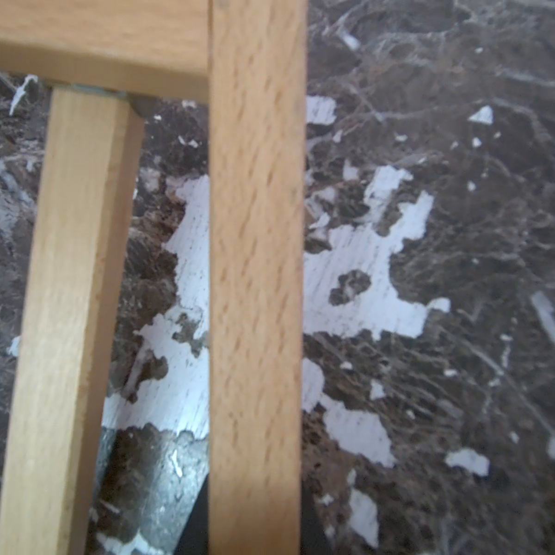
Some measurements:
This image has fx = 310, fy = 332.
**Question:** Teleop check — nudging the hand 2 in forward, would it still be short of the back easel?
**Answer:** Nope.

**Question:** need to line the fingers up with the back easel, which way, left or right?
**Answer:** Left.

